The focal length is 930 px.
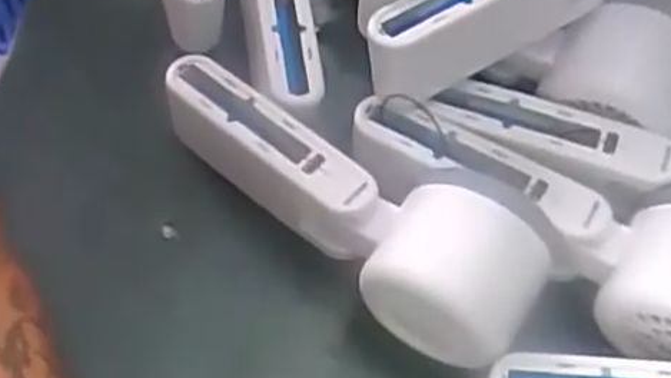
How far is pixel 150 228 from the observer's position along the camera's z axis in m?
0.387

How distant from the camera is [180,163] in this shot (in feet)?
1.310

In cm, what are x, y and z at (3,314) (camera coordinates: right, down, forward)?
(-10.6, 4.0, 28.9)

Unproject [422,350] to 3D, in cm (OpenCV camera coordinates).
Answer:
(3.2, 6.1, 36.3)

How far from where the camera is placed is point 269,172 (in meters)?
0.372

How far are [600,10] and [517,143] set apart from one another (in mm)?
65

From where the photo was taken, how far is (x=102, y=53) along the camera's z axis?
43.5cm

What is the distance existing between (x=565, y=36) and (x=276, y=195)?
137 mm

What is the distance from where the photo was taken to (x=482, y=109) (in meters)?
0.391

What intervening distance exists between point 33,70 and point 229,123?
0.126 metres

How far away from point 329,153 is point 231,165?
0.047 meters

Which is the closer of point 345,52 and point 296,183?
point 296,183

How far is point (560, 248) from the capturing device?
364 mm

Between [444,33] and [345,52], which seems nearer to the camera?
[444,33]

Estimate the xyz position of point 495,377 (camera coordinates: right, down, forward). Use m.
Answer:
(0.054, 0.065, 0.337)

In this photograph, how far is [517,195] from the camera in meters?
0.359

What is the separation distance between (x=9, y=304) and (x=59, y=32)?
0.193 m

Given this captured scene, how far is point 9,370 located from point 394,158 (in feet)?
0.562

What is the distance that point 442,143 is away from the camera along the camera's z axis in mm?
378

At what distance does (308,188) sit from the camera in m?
0.363
